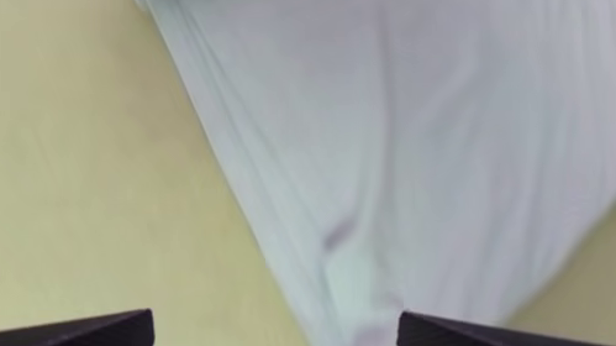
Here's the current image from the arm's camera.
[INFO] distance from camera to the point at (595, 108): 33 cm
[INFO] lens-to-point at (530, 12) distance: 33 cm
[INFO] the point at (131, 52) observed depth: 25 cm
[INFO] the point at (449, 79) camera depth: 29 cm
